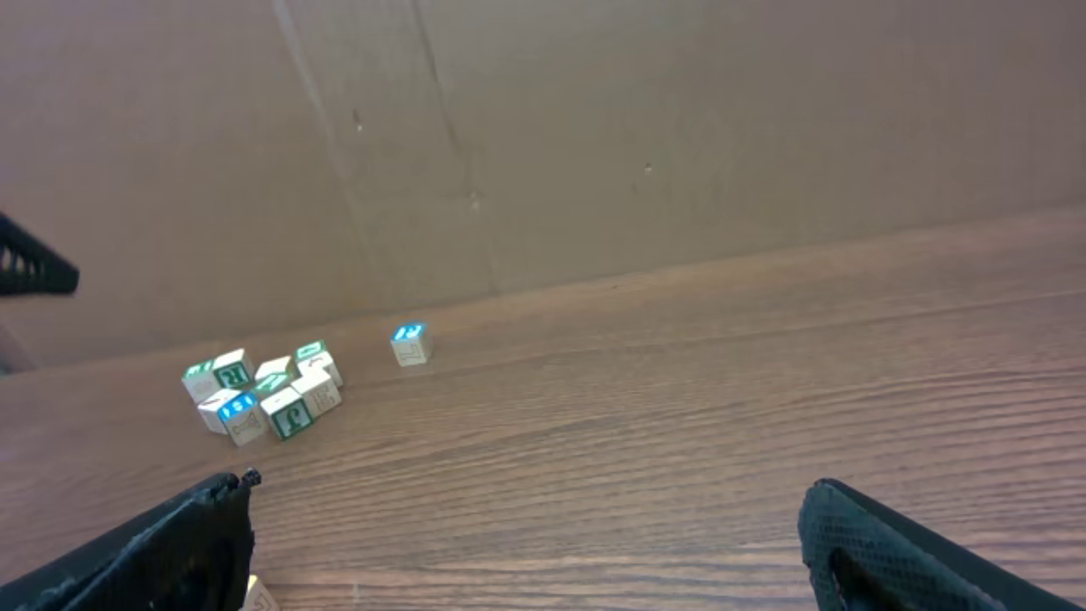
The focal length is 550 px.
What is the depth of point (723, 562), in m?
0.28
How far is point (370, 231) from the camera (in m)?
0.65
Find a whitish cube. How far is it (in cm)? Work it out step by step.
Pixel: (413, 347)
Edges: (405, 324), (418, 363)
Apparent span = √((418 - 405)² + (363 - 324)²) = 41 px
True span ≈ 4.0 cm
Distance = focal length · true span / apparent span = 550 · 4.0 / 41 = 53.7 cm
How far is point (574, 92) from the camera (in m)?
0.55
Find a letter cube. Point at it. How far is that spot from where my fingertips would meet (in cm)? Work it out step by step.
Where the fingertips would meet: at (537, 505), depth ≈ 9.5 cm
Letter cube: at (284, 406), depth ≈ 47.3 cm
Forward = object depth - fingertip depth = 47.3 - 9.5 = 37.8 cm
Right of the fingertips ≈ -21.9 cm
Down from the fingertips ≈ 5.4 cm
Distance = √(forward² + right² + down²) = √(37.8² + (-21.9)² + 5.4²) = 44.0 cm
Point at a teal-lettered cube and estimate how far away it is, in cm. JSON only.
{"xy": [231, 367], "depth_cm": 58.2}
